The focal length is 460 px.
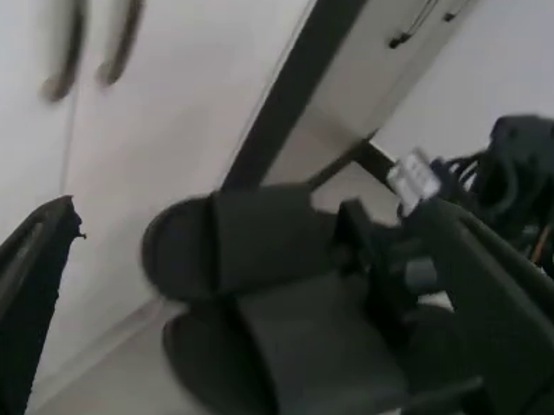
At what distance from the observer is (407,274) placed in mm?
310

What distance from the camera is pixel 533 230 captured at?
0.917 feet

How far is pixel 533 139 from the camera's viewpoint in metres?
0.284

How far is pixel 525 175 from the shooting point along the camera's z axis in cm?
27.6

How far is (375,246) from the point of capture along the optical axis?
33.0cm

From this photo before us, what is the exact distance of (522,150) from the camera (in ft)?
0.915

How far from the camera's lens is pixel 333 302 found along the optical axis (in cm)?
31.8
